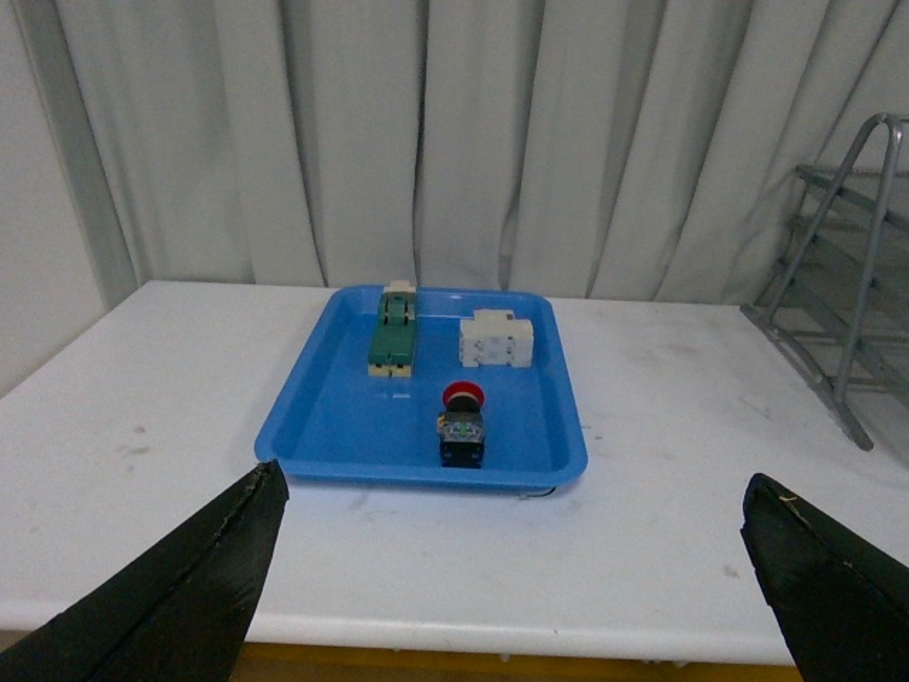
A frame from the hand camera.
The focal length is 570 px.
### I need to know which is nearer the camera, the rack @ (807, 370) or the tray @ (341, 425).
The tray

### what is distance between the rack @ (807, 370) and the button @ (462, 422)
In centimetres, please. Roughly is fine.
41 cm

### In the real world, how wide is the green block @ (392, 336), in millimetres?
43 mm

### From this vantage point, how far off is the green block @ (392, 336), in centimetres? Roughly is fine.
59 cm

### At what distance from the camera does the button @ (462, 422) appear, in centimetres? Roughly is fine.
47 cm

